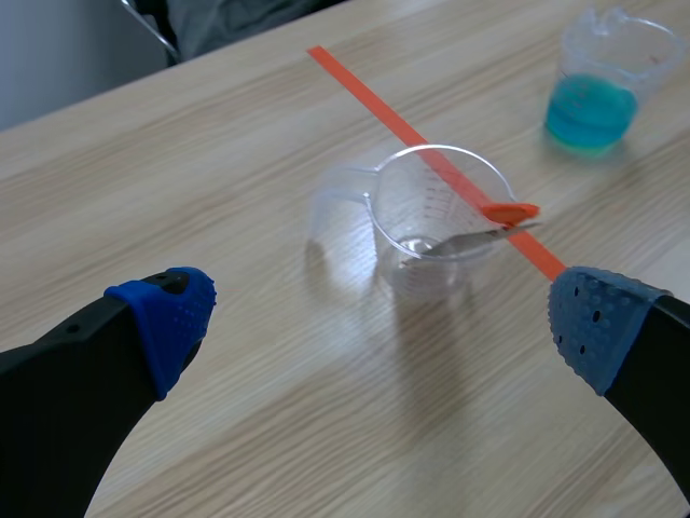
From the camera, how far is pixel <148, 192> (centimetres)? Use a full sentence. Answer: The distance between the lens and pixel <148, 192> is 38.5 cm.
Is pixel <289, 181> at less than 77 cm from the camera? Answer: yes
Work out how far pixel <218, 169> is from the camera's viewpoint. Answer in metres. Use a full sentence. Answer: The camera is separated from pixel <218, 169> by 0.398 m.
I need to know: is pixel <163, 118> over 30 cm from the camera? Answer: yes
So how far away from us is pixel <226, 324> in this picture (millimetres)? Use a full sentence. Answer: The range from the camera to pixel <226, 324> is 319 mm.
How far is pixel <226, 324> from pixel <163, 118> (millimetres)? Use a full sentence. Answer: The real-world distance between pixel <226, 324> and pixel <163, 118> is approximately 250 mm.
